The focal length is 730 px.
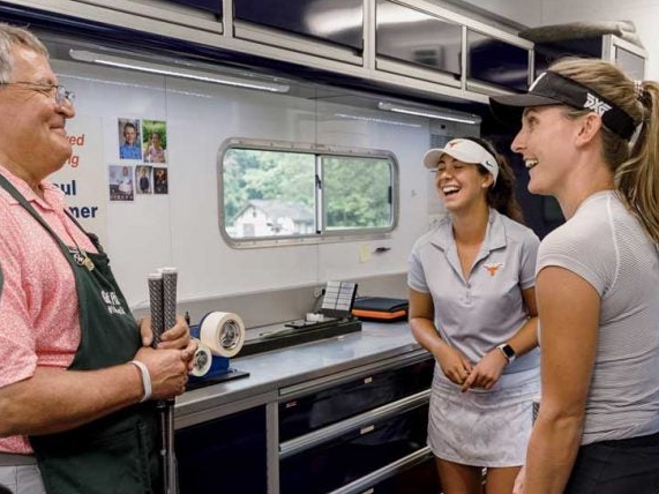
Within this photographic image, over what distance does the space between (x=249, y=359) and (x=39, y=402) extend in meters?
1.47

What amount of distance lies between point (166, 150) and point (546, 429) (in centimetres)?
229

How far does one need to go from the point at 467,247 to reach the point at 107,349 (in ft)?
5.07

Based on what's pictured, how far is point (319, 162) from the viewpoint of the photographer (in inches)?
159

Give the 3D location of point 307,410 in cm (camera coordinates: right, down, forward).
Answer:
(-8, 63, 281)

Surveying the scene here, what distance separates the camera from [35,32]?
8.27 feet

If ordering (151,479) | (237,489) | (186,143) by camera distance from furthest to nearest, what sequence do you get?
(186,143), (237,489), (151,479)

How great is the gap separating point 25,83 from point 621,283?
1409 millimetres

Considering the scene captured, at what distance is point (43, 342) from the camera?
1675 millimetres

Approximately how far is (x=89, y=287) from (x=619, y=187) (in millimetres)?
1260

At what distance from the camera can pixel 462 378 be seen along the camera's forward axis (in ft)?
8.86

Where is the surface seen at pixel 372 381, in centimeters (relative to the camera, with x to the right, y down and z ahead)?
(18, 58, 309)

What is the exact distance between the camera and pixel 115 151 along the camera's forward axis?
3156 mm

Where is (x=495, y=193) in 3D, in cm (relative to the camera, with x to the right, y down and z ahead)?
(70, -22, 300)

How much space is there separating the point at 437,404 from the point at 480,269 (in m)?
0.58

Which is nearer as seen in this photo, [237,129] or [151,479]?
[151,479]

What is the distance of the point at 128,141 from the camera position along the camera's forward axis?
10.5 ft

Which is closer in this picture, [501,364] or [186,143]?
[501,364]

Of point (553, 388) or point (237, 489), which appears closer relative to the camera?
point (553, 388)

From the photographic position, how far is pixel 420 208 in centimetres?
477

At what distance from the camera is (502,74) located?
176 inches

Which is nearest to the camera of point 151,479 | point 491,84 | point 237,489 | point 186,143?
point 151,479

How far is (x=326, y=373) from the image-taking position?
2.87 metres
